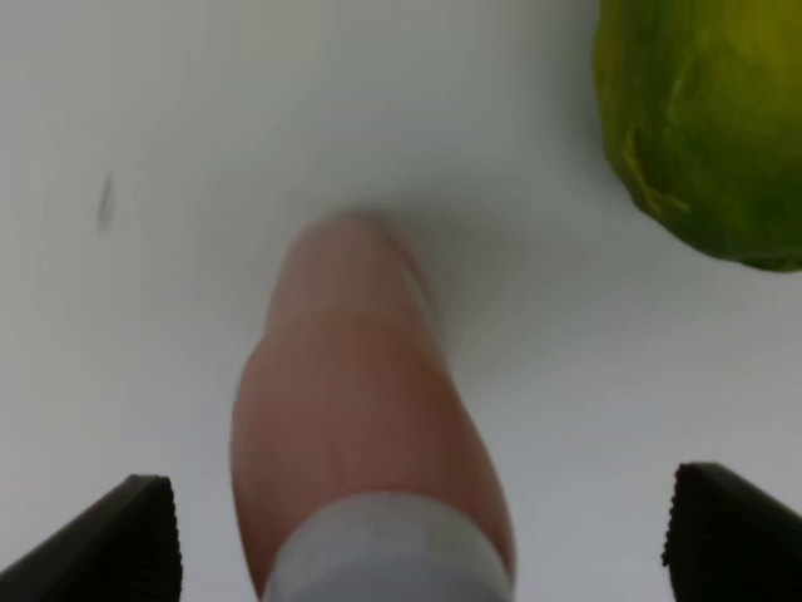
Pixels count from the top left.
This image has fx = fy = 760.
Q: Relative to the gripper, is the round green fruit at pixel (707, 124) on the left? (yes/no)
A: no
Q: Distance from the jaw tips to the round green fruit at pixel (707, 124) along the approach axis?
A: roughly 0.018 meters
